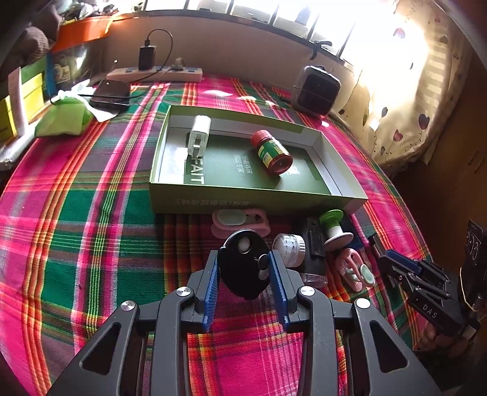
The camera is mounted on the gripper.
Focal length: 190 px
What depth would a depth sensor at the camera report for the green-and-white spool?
It's about 16.8 centimeters away.
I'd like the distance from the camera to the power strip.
32.9 centimeters.
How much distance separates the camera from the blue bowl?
The camera can't see the blue bowl from here.
